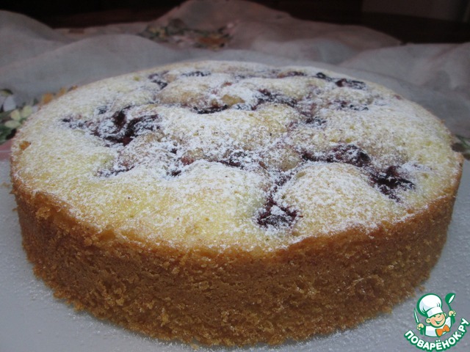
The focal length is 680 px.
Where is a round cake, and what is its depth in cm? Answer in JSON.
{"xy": [235, 201], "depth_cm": 32.4}
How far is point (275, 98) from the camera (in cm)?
42.4
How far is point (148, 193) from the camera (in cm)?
32.9
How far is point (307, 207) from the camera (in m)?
0.324
